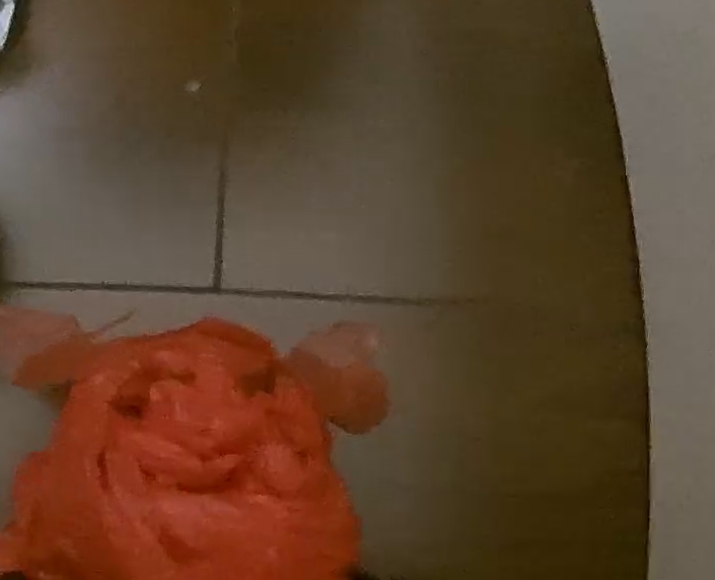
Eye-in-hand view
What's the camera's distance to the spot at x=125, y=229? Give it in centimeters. It's about 19.0 cm away.
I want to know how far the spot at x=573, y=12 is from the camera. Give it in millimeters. About 244 mm from the camera.
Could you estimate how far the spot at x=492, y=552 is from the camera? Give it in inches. It's about 7.4 in away.
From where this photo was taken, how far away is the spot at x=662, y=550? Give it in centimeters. The depth is 19.4 cm.
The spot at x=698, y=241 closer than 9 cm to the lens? no
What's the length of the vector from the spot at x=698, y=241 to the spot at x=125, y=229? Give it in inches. Somewhere around 6.2 in.
